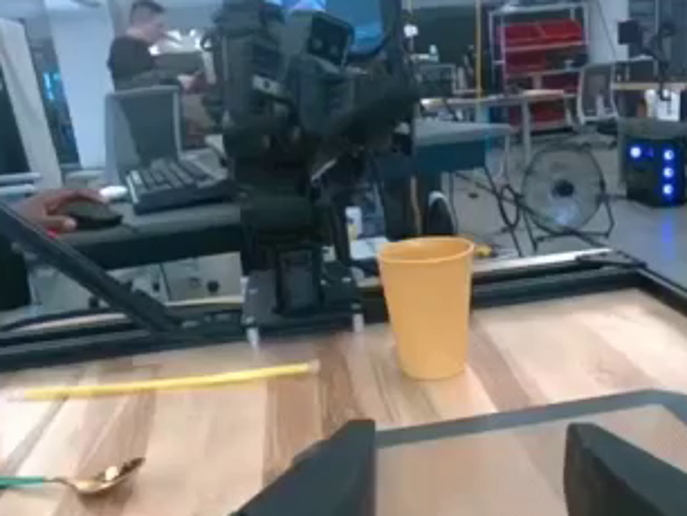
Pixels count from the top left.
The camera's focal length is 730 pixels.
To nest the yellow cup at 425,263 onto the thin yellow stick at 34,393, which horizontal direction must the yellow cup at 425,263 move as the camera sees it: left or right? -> Left.
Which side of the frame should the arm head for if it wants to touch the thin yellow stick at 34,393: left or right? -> Left.
